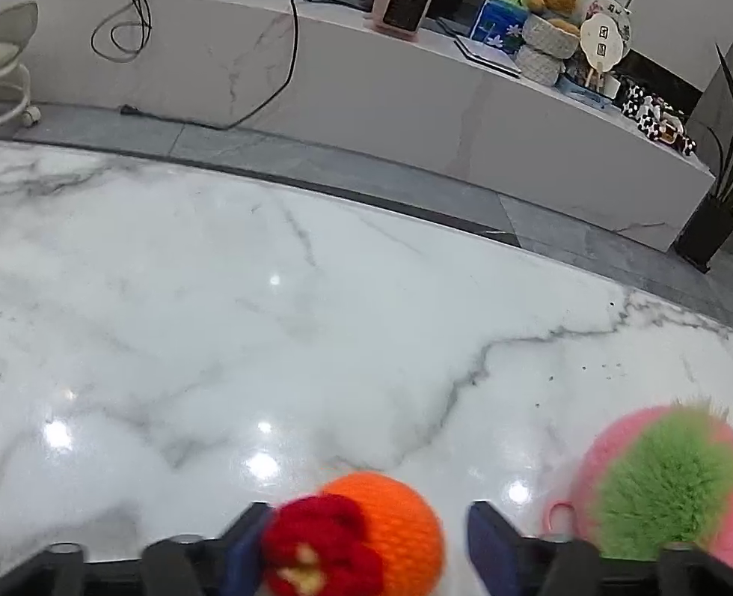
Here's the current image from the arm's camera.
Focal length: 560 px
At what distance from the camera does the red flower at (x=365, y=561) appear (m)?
~0.112 m
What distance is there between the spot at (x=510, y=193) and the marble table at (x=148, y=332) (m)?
~1.335 m
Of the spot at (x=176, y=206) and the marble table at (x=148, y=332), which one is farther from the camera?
The spot at (x=176, y=206)
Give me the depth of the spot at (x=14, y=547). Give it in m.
~0.129 m
